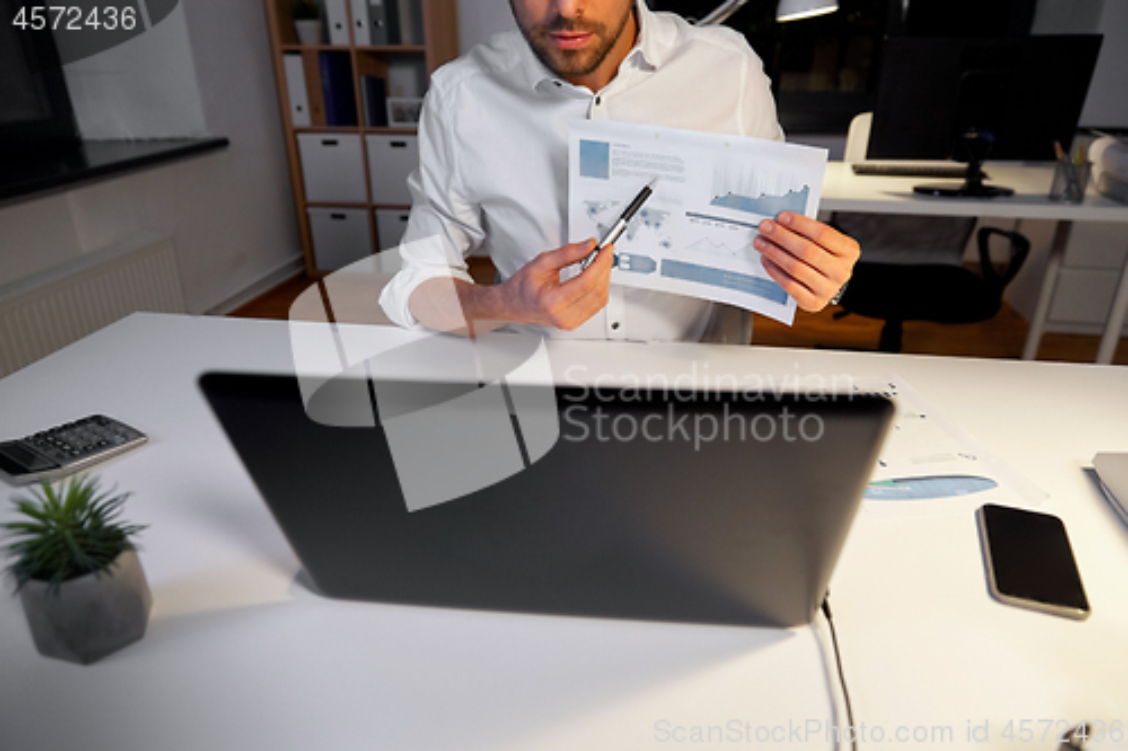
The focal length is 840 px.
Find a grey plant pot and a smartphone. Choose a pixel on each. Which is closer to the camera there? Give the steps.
Grey plant pot: pixel (89, 612), depth ~ 53.5 cm
Smartphone: pixel (1032, 562), depth ~ 62.3 cm
Comparison: 53.5 < 62.3
Closer: grey plant pot
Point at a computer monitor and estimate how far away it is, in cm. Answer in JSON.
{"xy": [980, 100], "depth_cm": 172.6}
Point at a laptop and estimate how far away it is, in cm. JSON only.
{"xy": [571, 501], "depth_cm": 51.0}
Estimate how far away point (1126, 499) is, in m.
0.669
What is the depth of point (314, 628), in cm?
58.0
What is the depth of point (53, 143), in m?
2.082
